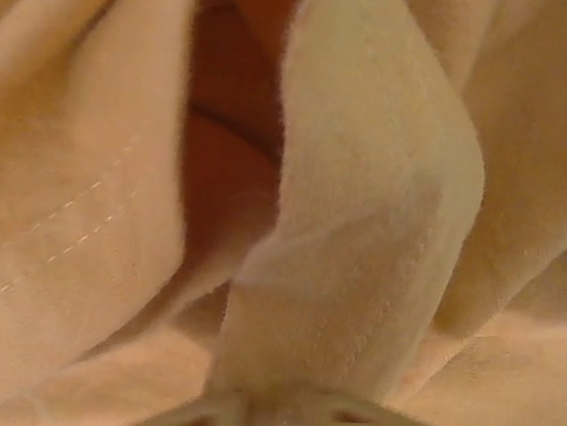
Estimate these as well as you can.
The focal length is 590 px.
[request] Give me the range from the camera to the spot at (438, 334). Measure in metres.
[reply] 0.116 m
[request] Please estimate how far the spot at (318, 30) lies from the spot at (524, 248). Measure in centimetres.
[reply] 5.9 cm
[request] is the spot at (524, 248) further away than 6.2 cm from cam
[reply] yep
